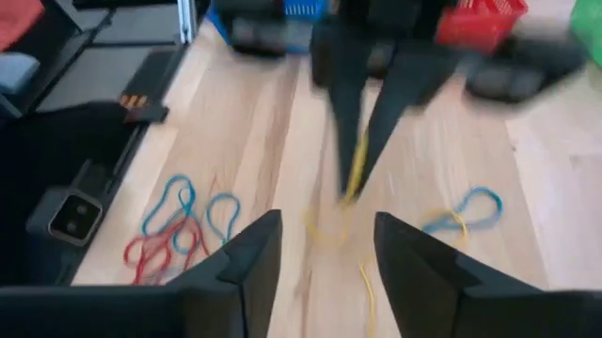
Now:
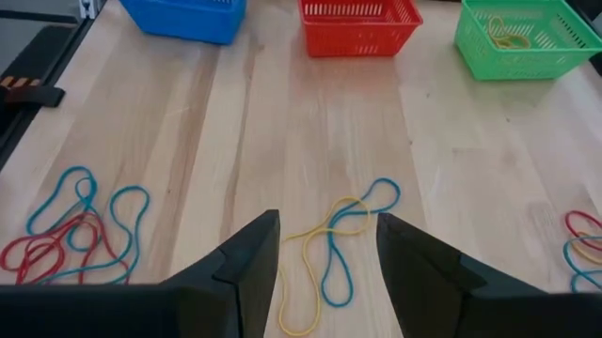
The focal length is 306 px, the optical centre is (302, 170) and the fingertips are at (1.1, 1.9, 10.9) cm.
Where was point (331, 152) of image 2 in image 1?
[419, 160]
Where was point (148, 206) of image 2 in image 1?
[238, 212]
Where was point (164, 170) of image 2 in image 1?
[251, 179]
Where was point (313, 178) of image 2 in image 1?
[399, 186]
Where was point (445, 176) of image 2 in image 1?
[560, 185]
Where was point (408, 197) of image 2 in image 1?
[512, 209]
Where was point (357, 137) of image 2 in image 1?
[448, 143]
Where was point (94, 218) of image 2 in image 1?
[193, 223]
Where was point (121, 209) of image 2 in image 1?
[216, 215]
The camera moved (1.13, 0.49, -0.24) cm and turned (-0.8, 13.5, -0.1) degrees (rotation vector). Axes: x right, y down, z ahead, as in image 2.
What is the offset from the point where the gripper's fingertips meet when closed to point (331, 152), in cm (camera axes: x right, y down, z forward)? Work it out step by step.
In image 1: (419, 160)
Lens distortion: small
Corrected for the turn = (419, 160) rotated by (0.8, -13.5, 0.1) degrees = (342, 157)
Parallax in x = 342 - 331 = 11 px
Pixels from centre = 342 - 302 = 40 px
Depth = (focal length × move right - pixels from centre × move ahead) / parallax = (306 × 1.13 - 40 × (-0.24)) / 11 = (345.78 - (-9.6)) / 11 = 355.38 / 11 = 32.3 cm
Right of the camera = (x - centre x) × depth / focal length = (331 - 302) × 32.3 / 306 = 3.1 cm
Down from the camera = (y - centre y) × depth / focal length = (152 - 170) × 32.3 / 306 = -1.9 cm
From the fingertips = (right, down, depth) - fingertips = (3.1, -1.9, 32.3) - (1.1, 1.9, 10.9) = (2.0, -3.8, 21.4) cm
Would the fingertips close on that exact spot? no
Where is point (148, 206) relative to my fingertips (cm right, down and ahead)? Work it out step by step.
In image 1: (238, 212)
Lens distortion: small
Corrected for the turn = (238, 212) rotated by (0.8, -13.5, 0.1) degrees = (157, 211)
Parallax in x = 157 - 148 = 9 px, too small to triangulate
Estimated depth ≈ 28.7 cm
Right of the camera ≈ -14.6 cm
Down from the camera ≈ 3.4 cm
From the fingertips = (right, down, depth) - fingertips = (-14.6, 3.4, 28.7) - (1.1, 1.9, 10.9) = (-15.7, 1.5, 17.8) cm
Would the fingertips close on that exact spot? no
